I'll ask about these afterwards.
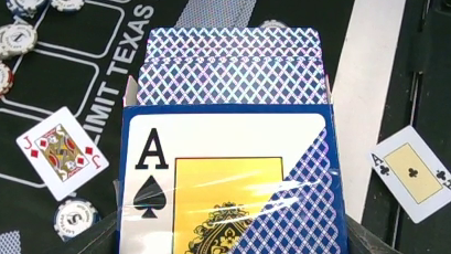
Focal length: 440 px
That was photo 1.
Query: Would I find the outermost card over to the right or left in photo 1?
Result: right
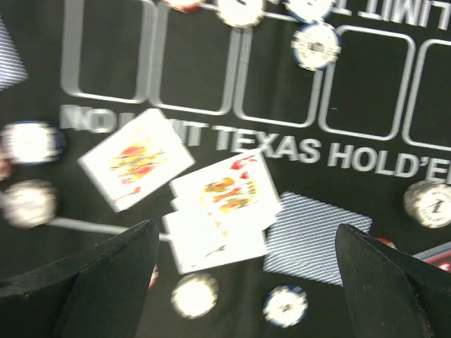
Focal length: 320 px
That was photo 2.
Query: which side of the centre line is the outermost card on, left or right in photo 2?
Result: left
